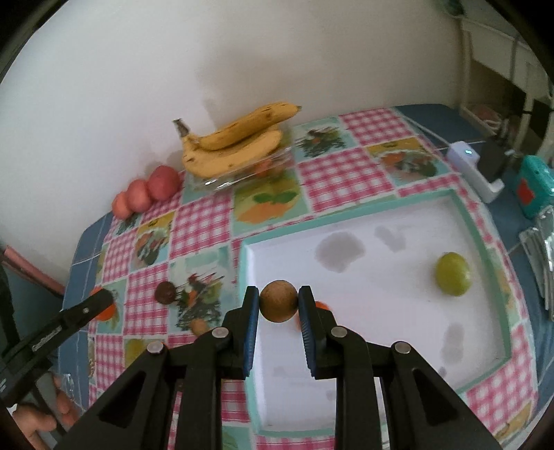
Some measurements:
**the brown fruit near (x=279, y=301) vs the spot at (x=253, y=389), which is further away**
It's the spot at (x=253, y=389).

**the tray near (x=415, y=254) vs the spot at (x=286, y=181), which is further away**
It's the spot at (x=286, y=181).

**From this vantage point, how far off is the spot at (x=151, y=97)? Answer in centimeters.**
31.6 centimeters, roughly.

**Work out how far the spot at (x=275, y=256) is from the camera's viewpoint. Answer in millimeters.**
Roughly 270 millimeters.

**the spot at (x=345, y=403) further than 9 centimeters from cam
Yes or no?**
No.

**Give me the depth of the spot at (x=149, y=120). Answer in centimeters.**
35.8 centimeters.

